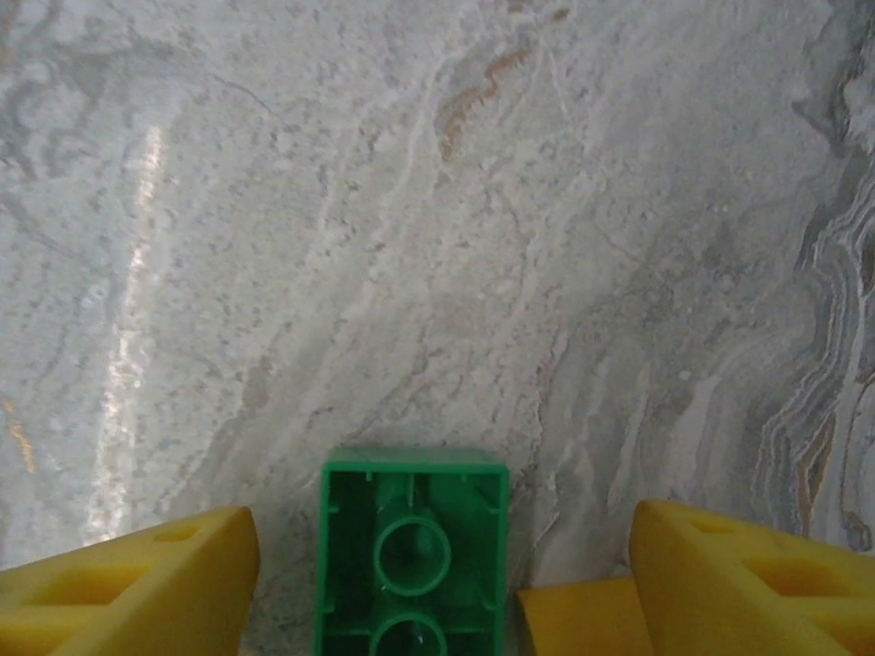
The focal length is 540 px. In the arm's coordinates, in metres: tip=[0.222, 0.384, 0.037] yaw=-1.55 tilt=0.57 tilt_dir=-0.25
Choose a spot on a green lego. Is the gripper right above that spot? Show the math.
Green lego: pixel (414, 518)
Where the gripper would land: (444, 529)
Gap right in the picture ≈ -0.005 m
Gap up in the picture ≈ 0.003 m
Picture right, in the arm's axes = (cos(yaw), sin(yaw)) = (cos(-1.55), sin(-1.55)) = (0.021, -1.000)
Picture up, in the arm's axes = (-sin(yaw), cos(yaw)) = (1.000, 0.021)
Move = gap right * picture right + gap up * picture up = -0.005 * (0.021, -1.000) + 0.003 * (1.000, 0.021) = (0.003, 0.005) m
Goal = tip + move = (0.222, 0.384) + (0.003, 0.005) = (0.225, 0.389) m
Distance to move = sqrt(0.003^2 + 0.005^2) = 0.006 m
Lined up (within 0.02 m)? 0.006 < 0.02, so yes
